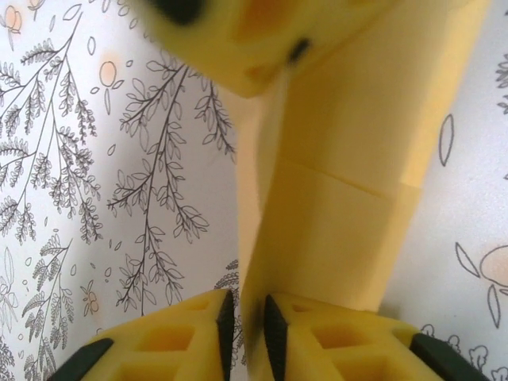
[request] Per the end effector's camera, does it need to go up or down to point at the mustard-yellow paper at (337, 125)?
[reply] up
[request] Looking at the image, is the mustard-yellow paper at (337, 125) situated on the gripper's left or right?
[reply] right
